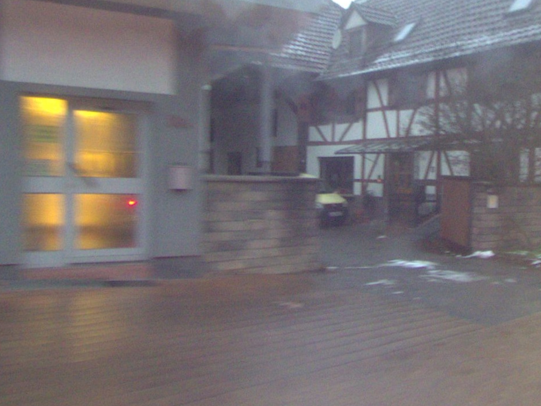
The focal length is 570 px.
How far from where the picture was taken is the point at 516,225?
430 inches

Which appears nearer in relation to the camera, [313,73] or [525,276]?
[525,276]

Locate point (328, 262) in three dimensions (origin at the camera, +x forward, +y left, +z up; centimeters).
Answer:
(954, -98, -95)

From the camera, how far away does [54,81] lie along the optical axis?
6847 millimetres

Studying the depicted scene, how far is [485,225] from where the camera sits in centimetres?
1080

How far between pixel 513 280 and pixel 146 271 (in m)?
5.22

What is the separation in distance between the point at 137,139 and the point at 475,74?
7755 mm

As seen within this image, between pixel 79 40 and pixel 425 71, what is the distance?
11.5m

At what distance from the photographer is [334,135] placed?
19.9m

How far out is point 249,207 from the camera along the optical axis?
8.11 meters

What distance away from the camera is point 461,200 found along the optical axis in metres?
11.9

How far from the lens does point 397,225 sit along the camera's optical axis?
15.9 m

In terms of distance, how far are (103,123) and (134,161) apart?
0.57m

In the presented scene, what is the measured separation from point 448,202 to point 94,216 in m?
8.21

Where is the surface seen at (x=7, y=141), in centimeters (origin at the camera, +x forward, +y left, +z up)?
(672, 291, 67)

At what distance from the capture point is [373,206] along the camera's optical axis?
59.6ft

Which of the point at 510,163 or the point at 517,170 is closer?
the point at 510,163

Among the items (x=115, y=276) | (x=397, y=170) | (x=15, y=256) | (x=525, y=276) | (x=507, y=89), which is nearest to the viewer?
(x=15, y=256)

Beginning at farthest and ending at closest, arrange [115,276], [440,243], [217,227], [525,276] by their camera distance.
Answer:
[440,243], [525,276], [217,227], [115,276]

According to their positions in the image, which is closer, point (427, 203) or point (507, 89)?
point (507, 89)

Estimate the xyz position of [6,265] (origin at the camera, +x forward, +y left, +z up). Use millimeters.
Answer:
(6781, 2939, -669)

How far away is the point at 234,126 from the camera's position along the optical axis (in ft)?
84.6

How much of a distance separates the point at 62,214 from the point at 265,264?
109 inches
